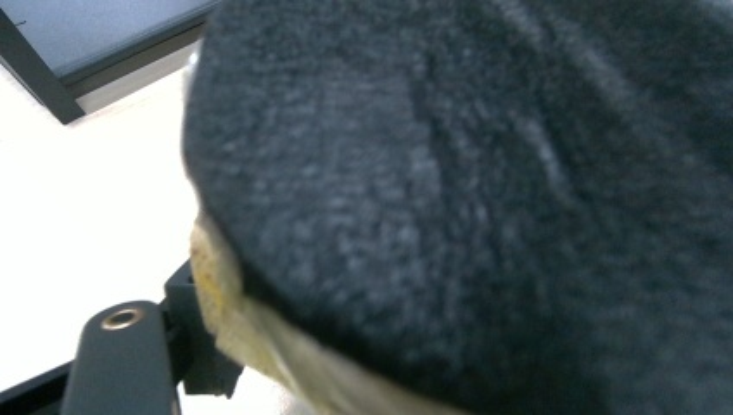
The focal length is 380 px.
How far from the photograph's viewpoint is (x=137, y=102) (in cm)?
17.8

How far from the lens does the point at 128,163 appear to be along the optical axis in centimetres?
15.9

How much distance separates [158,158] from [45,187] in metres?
0.043

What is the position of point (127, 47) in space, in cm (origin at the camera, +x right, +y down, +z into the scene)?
(-11.1, -7.4, 17.2)

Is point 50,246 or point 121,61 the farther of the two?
point 121,61

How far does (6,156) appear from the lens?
0.156 meters

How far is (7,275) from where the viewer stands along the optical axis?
0.130 meters

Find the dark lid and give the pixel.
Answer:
[484,191]

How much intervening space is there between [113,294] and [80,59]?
0.114 metres

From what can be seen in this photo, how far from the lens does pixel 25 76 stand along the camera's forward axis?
0.471 feet

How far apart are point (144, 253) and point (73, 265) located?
2.4 centimetres

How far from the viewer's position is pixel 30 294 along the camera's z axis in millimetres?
127

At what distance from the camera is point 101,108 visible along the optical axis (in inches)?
6.86

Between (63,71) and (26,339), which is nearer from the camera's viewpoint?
(26,339)

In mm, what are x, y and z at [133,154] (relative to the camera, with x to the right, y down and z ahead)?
(-101, -23, 161)

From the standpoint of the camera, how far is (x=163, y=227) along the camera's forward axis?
14.4cm

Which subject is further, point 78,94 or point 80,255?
point 78,94

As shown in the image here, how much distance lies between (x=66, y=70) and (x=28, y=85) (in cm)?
2.0
